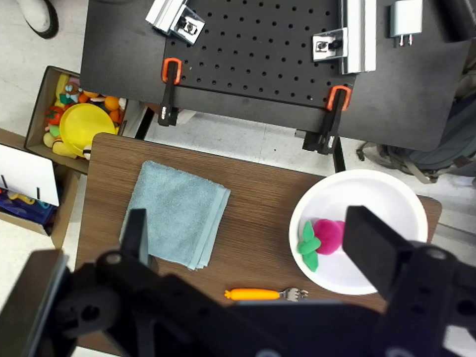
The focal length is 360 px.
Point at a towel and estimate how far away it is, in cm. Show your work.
Pixel: (183, 200)
Opposite edges: (130, 202), (217, 230)
Span in the image = sqrt((217 - 130)**2 + (230 - 202)**2) = 91 px
True span ~ 16.5 cm
Distance from the camera = focal length * true span / span in the image = 360 * 16.5 / 91 = 65.3 cm
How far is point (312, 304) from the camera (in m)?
0.10
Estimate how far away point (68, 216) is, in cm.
133.9
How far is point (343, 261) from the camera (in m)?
0.60
